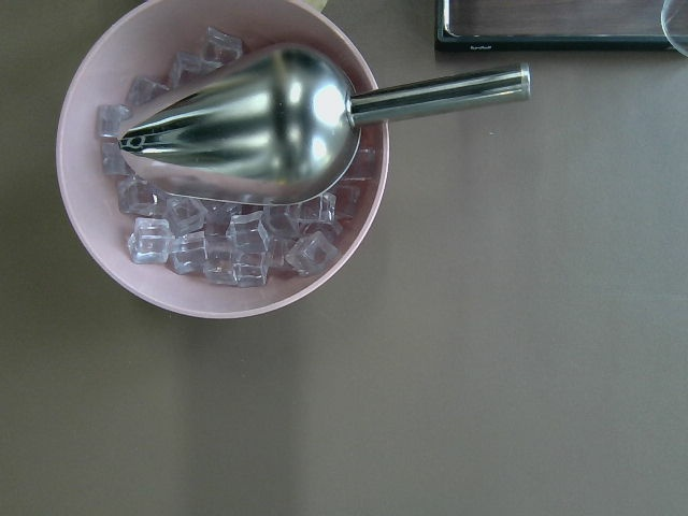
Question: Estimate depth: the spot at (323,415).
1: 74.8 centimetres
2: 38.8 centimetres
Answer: 2

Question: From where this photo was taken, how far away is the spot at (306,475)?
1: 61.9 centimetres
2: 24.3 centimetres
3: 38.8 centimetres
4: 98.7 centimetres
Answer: 3

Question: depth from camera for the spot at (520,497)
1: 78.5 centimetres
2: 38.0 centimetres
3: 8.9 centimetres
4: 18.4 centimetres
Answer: 2

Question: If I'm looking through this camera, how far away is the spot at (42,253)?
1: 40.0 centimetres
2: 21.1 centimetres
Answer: 1

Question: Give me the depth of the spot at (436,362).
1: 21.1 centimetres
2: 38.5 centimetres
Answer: 2

